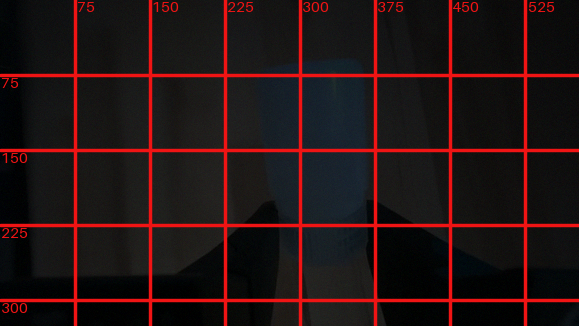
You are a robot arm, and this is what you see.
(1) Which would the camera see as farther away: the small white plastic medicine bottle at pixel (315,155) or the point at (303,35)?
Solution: The point at (303,35).
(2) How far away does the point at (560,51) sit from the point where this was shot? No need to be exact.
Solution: 16 cm.
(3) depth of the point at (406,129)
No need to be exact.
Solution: 18 cm.
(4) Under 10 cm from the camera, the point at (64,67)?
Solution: No.
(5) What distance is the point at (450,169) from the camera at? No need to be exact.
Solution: 17 cm.
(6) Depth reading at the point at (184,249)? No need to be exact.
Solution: 21 cm.
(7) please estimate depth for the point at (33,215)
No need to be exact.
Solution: 24 cm.
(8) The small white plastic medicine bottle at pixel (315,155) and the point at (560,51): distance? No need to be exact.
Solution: 17 cm.
